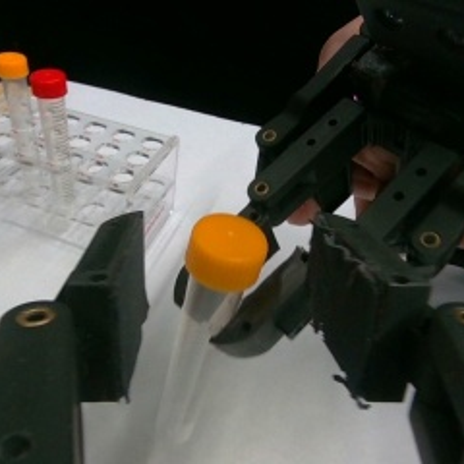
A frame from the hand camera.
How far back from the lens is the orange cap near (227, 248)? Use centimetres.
10.9 cm
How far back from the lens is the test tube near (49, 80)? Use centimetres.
24.9 cm
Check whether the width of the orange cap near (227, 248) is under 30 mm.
Yes
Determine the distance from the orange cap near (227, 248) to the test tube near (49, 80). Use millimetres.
193 mm
